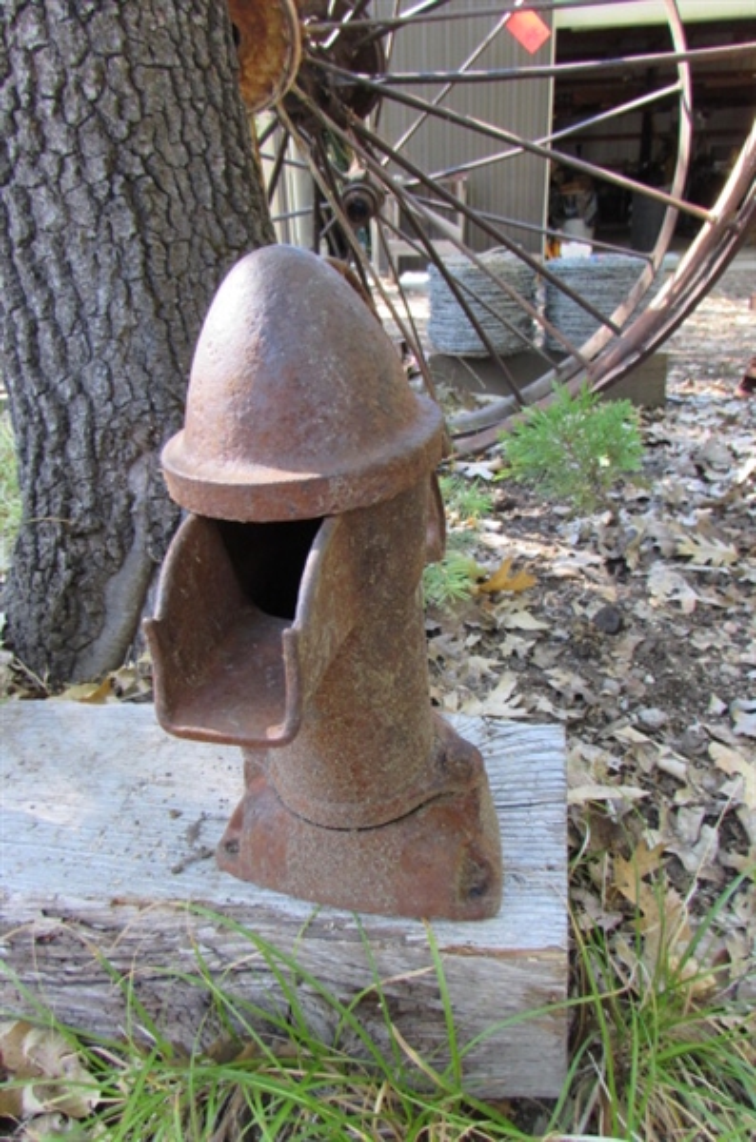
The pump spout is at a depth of 78 cm.
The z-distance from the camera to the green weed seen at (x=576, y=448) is 164 cm.
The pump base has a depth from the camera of 84 cm.
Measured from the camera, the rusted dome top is 68 cm away.
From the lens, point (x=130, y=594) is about 127 cm away.
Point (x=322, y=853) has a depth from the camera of 85 cm.
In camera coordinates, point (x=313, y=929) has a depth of 84 cm.
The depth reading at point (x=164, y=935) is 87 cm.
